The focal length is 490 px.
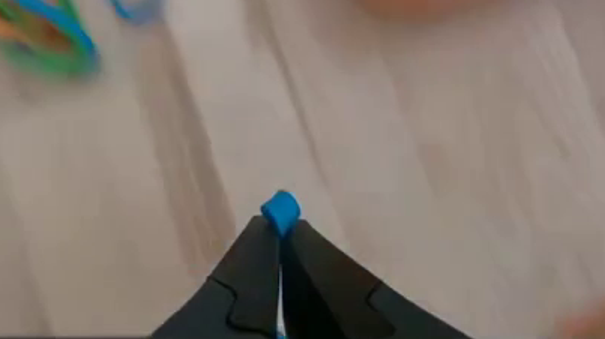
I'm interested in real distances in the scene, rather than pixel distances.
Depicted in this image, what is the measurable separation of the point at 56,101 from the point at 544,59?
23.8 centimetres

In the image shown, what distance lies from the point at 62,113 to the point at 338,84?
13.0 centimetres

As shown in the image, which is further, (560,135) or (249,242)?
(560,135)

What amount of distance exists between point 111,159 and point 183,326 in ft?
0.567

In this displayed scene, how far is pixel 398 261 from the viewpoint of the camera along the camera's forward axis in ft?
0.780

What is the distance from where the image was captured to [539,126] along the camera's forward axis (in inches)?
10.02

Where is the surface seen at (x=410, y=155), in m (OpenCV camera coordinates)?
(0.051, -0.007, 0.241)

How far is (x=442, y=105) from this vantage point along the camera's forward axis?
0.806 ft

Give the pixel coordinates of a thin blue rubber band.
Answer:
[278, 209]

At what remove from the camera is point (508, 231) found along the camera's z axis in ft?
0.815

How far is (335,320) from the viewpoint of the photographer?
0.224 ft

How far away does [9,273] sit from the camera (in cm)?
20.4

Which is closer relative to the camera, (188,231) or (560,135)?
(188,231)

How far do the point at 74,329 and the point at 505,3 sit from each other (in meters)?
0.258

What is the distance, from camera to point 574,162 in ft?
0.842

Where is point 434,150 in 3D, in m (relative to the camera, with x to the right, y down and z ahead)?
(0.062, -0.009, 0.244)

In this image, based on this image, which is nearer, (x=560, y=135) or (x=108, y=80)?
(x=108, y=80)

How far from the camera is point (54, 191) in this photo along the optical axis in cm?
20.9
